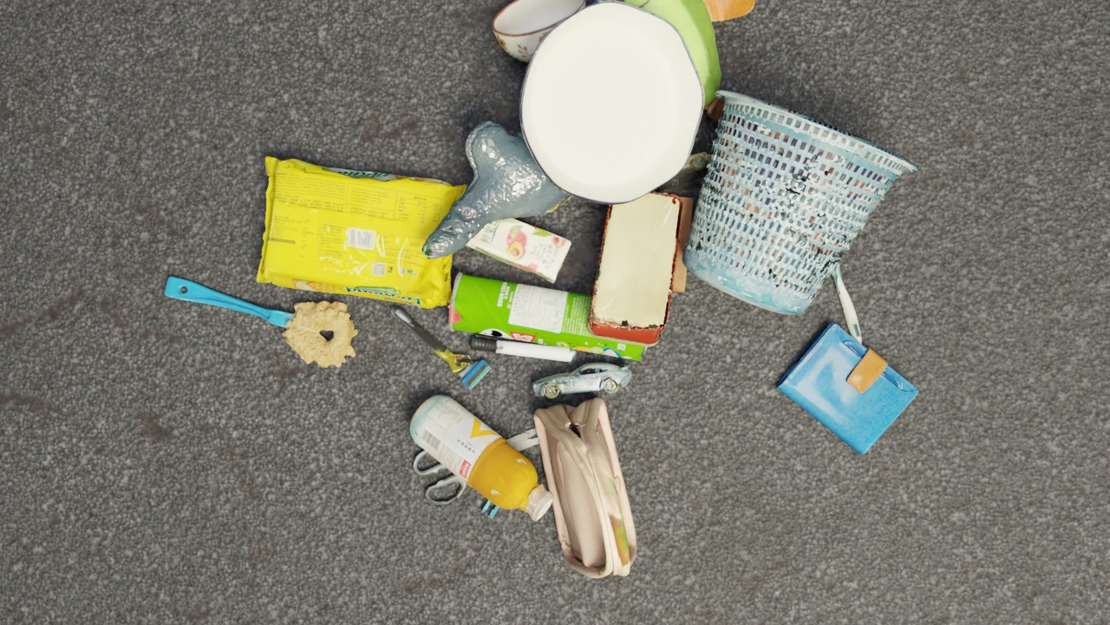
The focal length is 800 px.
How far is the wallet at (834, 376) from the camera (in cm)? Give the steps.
Edge pixels: (802, 354), (891, 424)
True size across the line of sight ≈ 13.5 cm
Apparent size = √((891 - 802)² + (424 - 354)²) = 113 px
Depth = focal length · true size / apparent size = 800 · 13.5 / 113 = 95.6 cm
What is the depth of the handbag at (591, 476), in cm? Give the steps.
Edge pixels: (568, 405), (606, 576)
True size across the line of sight ≈ 19.0 cm
Apparent size = √((606 - 568)² + (576 - 405)²) = 175 px
Depth = focal length · true size / apparent size = 800 · 19.0 / 175 = 86.9 cm
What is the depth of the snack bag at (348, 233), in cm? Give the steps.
Edge pixels: (263, 233), (452, 259)
True size across the line of sight ≈ 23.0 cm
Apparent size = √((452 - 263)² + (259 - 233)²) = 191 px
Depth = focal length · true size / apparent size = 800 · 23.0 / 191 = 96.3 cm
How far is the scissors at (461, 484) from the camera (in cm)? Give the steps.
Edge pixels: (413, 469), (537, 443)
True size across the line of sight ≈ 15.6 cm
Apparent size = √((537 - 413)² + (469 - 443)²) = 127 px
Depth = focal length · true size / apparent size = 800 · 15.6 / 127 = 98.3 cm
